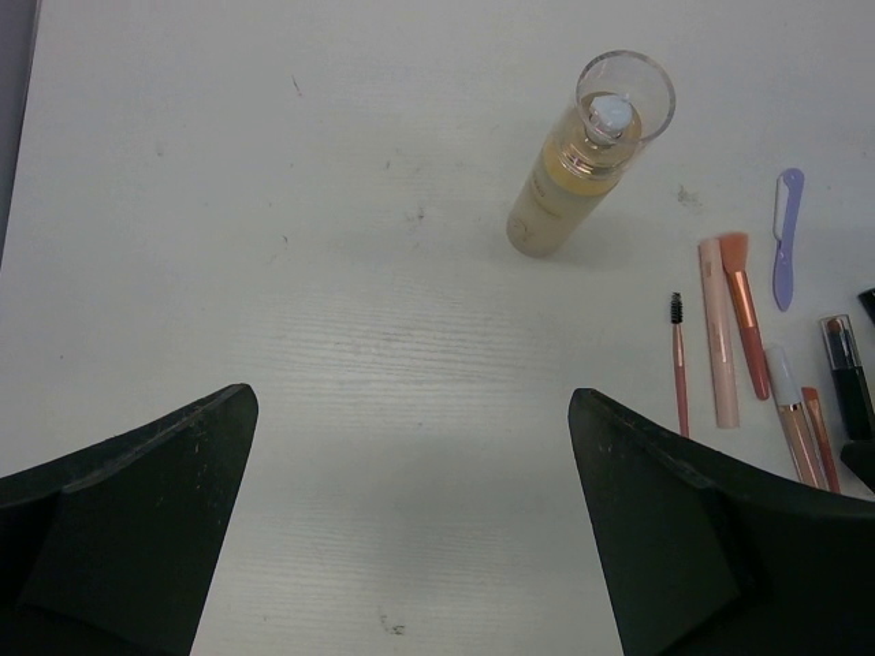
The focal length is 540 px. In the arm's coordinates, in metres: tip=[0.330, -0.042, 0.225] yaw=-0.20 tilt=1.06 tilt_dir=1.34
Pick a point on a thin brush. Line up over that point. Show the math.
Thin brush: at (676, 297)
Where the gripper would land: (409, 417)
Offset right in the picture ≈ 0.183 m
Offset up in the picture ≈ 0.083 m
Picture right, in the arm's axes = (cos(yaw), sin(yaw)) = (cos(-0.20), sin(-0.20)) = (0.980, -0.199)
Picture up, in the arm's axes = (-sin(yaw), cos(yaw)) = (0.199, 0.980)
Move = offset right × picture right + offset up × picture up = 0.183 × (0.980, -0.199) + 0.083 × (0.199, 0.980) = (0.196, 0.045) m
Target = tip + move = (0.330, -0.042) + (0.196, 0.045) = (0.526, 0.003) m
Length of the move = √(0.196² + 0.045²) = 0.201 m
Lined up before moving (within 0.02 m)? 0.201 ≥ 0.02, so no
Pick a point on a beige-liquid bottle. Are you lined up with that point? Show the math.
Beige-liquid bottle: at (621, 108)
Where the gripper would land: (409, 417)
Offset right in the picture ≈ 0.085 m
Offset up in the picture ≈ 0.122 m
Picture right, in the arm's axes = (cos(yaw), sin(yaw)) = (cos(-0.20), sin(-0.20)) = (0.980, -0.199)
Picture up, in the arm's axes = (-sin(yaw), cos(yaw)) = (0.199, 0.980)
Move = offset right × picture right + offset up × picture up = 0.085 × (0.980, -0.199) + 0.122 × (0.199, 0.980) = (0.108, 0.103) m
Target = tip + move = (0.330, -0.042) + (0.108, 0.103) = (0.438, 0.061) m
Length of the move = √(0.108² + 0.103²) = 0.149 m
Lined up (within 0.02 m)? 0.149 ≥ 0.02, so no
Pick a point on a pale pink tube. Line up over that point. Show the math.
Pale pink tube: at (708, 249)
Where the gripper would land: (409, 417)
Offset right in the picture ≈ 0.208 m
Offset up in the picture ≈ 0.117 m
Picture right, in the arm's axes = (cos(yaw), sin(yaw)) = (cos(-0.20), sin(-0.20)) = (0.980, -0.199)
Picture up, in the arm's axes = (-sin(yaw), cos(yaw)) = (0.199, 0.980)
Move = offset right × picture right + offset up × picture up = 0.208 × (0.980, -0.199) + 0.117 × (0.199, 0.980) = (0.227, 0.073) m
Target = tip + move = (0.330, -0.042) + (0.227, 0.073) = (0.557, 0.031) m
Length of the move = √(0.227² + 0.073²) = 0.238 m
Lined up before moving (within 0.02 m)? 0.238 ≥ 0.02, so no
